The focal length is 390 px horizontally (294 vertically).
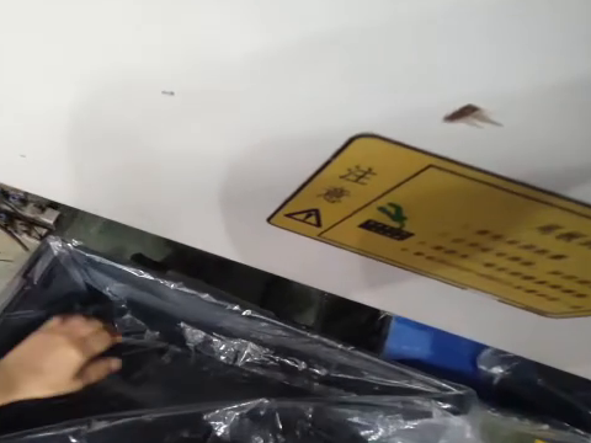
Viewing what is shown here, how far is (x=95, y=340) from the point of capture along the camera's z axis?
33.5cm

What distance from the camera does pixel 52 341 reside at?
1.014ft

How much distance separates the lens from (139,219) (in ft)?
0.75

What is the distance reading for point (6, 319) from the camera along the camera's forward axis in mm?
336

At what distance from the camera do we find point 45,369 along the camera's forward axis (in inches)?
11.06

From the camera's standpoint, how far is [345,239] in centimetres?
19.5
